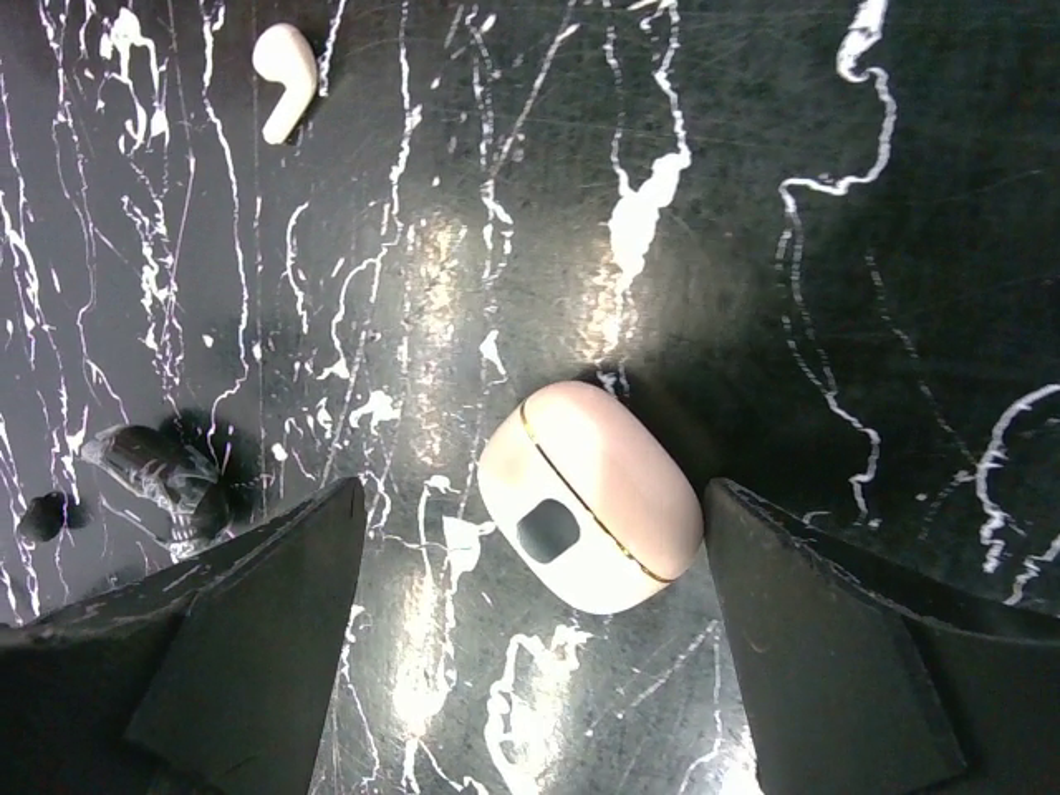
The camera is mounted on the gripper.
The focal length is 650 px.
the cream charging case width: 5.1 centimeters
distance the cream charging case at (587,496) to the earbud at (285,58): 14.1 centimeters
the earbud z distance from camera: 17.2 centimeters
